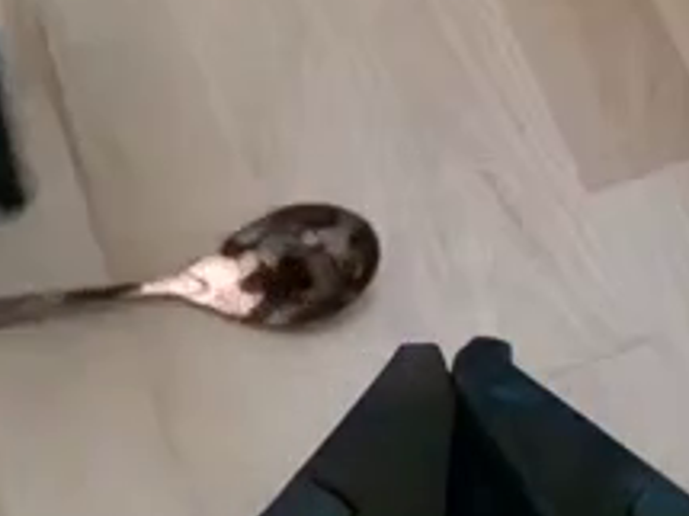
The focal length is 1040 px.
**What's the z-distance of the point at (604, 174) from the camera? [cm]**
31.3 cm

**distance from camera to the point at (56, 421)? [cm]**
29.3 cm

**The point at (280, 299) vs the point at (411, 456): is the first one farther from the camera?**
Yep

